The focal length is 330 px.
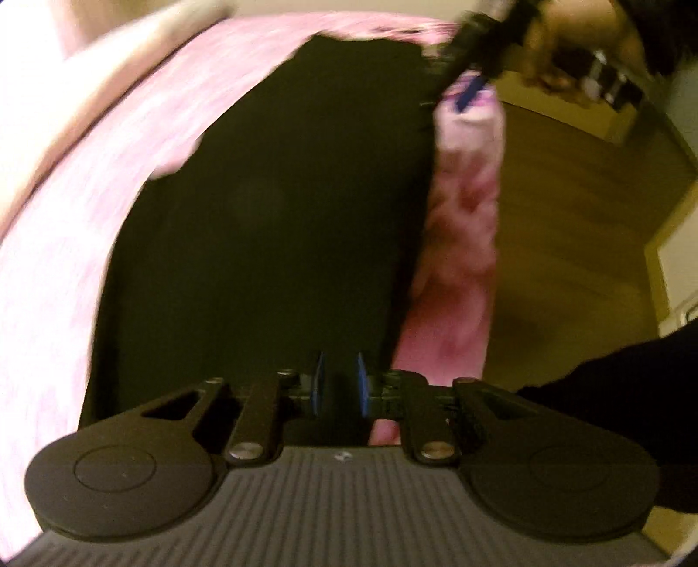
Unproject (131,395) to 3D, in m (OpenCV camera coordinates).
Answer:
(-0.166, 0.085, 0.211)

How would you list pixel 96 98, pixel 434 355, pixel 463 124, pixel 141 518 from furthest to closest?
pixel 96 98
pixel 463 124
pixel 434 355
pixel 141 518

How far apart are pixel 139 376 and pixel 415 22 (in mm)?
831

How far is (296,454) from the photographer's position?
0.204 ft

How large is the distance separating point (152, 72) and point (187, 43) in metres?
0.156

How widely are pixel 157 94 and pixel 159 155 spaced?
0.279m

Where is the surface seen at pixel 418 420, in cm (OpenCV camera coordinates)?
(1.8, 3.2, 7.4)

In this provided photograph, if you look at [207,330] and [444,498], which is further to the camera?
[207,330]

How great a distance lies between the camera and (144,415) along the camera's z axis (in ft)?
0.232

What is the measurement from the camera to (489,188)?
0.298m

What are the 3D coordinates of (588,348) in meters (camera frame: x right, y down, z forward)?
(0.717, 0.179, 0.766)

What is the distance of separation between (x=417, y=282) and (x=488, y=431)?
7.66 inches

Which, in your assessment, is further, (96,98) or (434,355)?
(96,98)

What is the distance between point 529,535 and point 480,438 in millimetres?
32

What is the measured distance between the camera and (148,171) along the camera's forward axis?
392 mm

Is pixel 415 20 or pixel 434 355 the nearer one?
pixel 434 355

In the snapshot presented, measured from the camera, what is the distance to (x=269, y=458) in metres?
0.061

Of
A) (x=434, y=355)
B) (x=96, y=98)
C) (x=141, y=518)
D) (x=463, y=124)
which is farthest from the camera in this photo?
(x=96, y=98)

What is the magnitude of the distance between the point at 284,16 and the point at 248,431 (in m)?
1.086

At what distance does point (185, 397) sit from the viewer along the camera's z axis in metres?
0.086

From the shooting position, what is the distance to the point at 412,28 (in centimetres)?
54.8

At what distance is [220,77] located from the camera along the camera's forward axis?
20.57 inches

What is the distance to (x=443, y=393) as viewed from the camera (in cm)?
9.2
